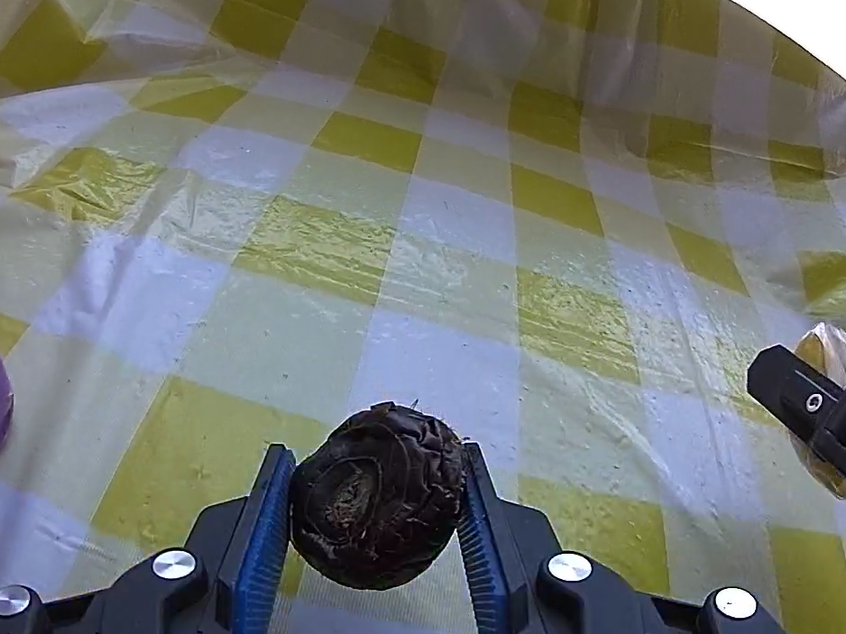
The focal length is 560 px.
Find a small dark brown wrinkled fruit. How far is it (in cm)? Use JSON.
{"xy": [377, 496], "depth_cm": 10.4}
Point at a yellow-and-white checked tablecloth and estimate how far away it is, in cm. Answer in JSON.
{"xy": [375, 233], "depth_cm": 24.4}
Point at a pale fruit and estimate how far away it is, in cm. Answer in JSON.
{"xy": [831, 354], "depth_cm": 13.2}
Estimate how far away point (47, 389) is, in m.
0.150
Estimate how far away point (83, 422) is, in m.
0.146
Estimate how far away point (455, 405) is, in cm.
18.4
